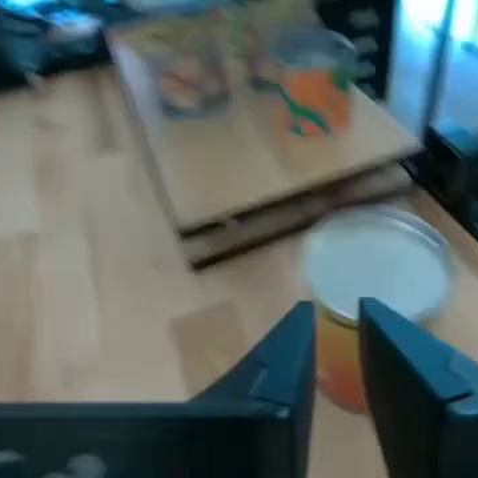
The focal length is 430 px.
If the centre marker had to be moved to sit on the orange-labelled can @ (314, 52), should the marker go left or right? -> Right.
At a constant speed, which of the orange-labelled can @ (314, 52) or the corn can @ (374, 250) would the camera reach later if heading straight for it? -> The orange-labelled can.
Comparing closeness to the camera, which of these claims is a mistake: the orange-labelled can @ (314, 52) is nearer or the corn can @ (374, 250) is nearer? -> The orange-labelled can is nearer.
